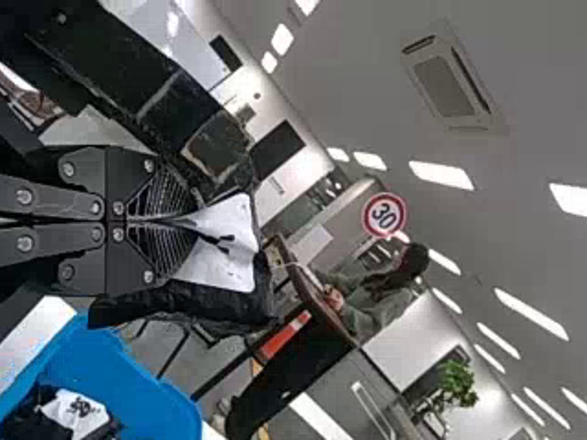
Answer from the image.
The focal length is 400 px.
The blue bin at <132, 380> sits 0.556 metres from the camera.
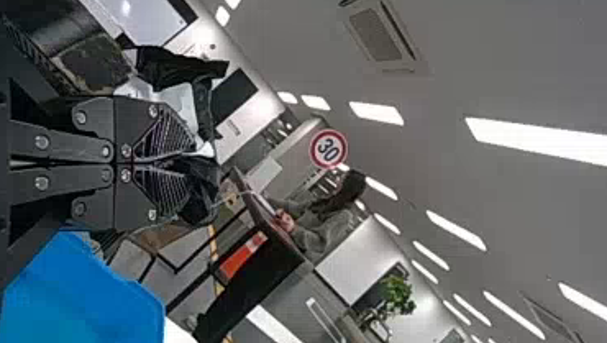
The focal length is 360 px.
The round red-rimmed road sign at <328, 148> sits 4.158 metres from the camera.
